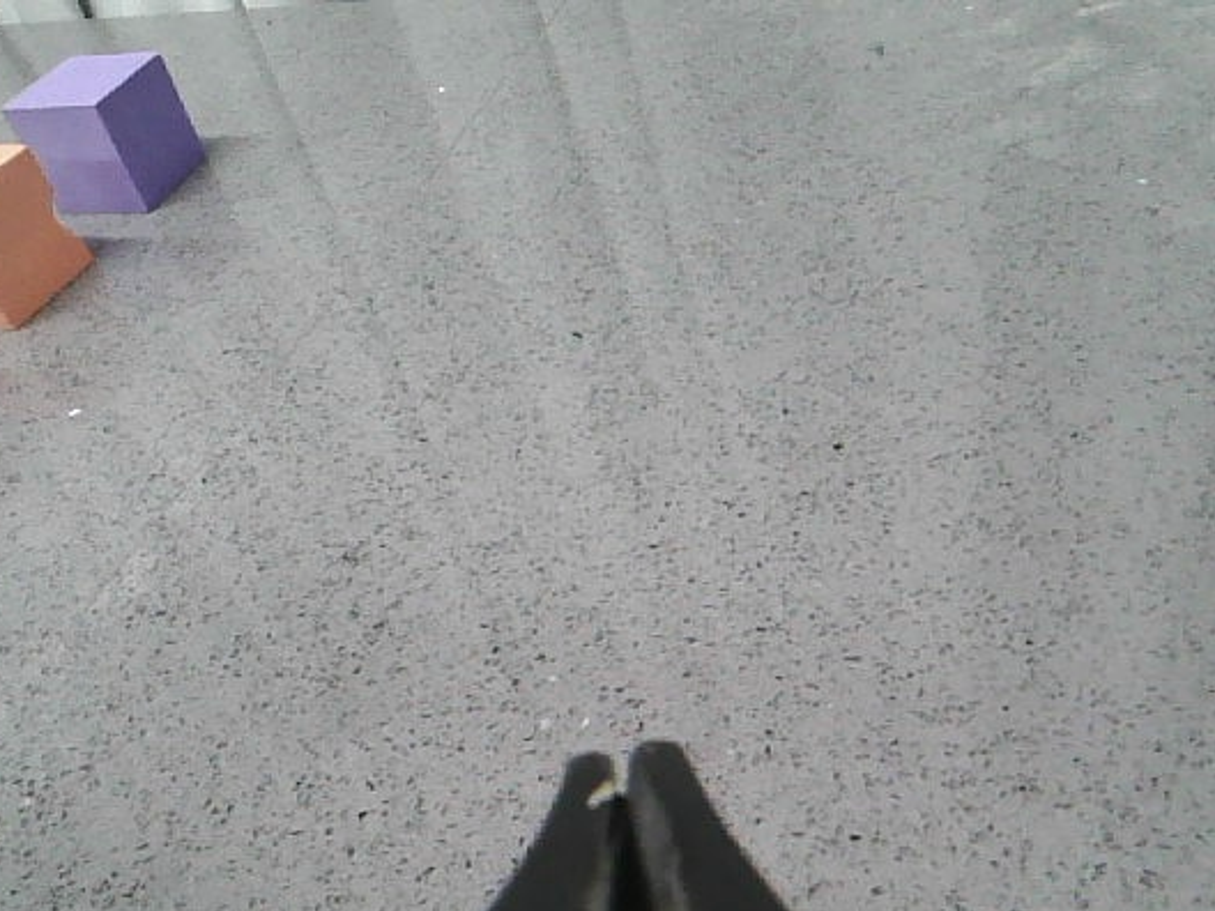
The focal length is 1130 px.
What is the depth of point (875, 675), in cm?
31.4
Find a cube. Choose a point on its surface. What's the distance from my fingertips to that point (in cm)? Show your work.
Where the fingertips would meet: pixel (650, 836), depth: about 11.7 cm
Cube: pixel (104, 120), depth: about 56.6 cm
Ahead = object depth - fingertip depth = 56.6 - 11.7 = 44.9 cm
Right of the fingertips: about -25.9 cm
Down from the fingertips: about -23.2 cm
Total distance = sqrt(ahead^2 + right^2 + down^2) = sqrt(44.9^2 + (-25.9)^2 + (-23.2)^2) = 56.8 cm
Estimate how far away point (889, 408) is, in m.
0.391
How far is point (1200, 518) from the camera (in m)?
0.333
